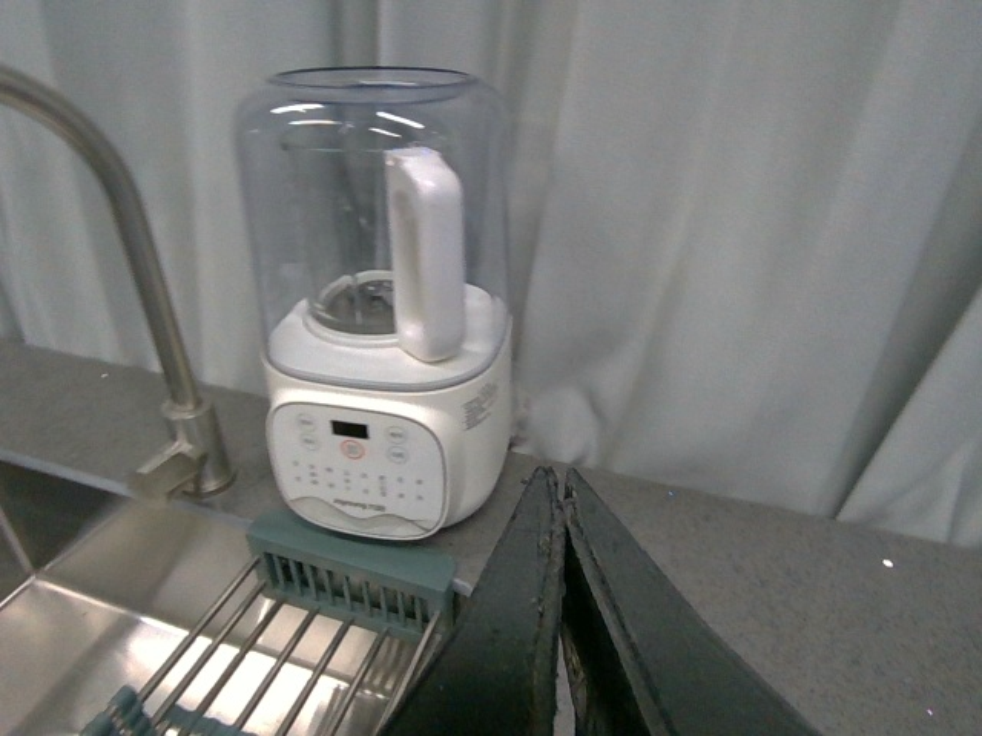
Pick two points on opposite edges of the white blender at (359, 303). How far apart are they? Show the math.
Actual span ≈ 20.8 cm
Opposite edges: (263, 307), (507, 299)
Span in pixels = √((507 − 263)² + (307 − 299)²) = 244 px
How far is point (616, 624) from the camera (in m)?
0.067
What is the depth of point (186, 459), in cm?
53.8
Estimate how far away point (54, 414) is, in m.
0.694
